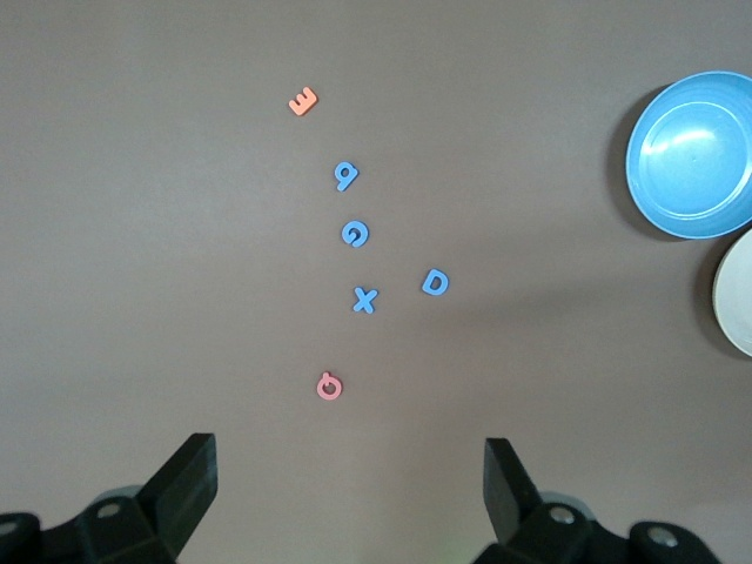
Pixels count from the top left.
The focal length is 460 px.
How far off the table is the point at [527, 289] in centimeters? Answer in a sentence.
Relative to the table, the height of the point at [527, 289] is 0.0 cm.
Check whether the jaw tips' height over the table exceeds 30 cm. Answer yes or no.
yes
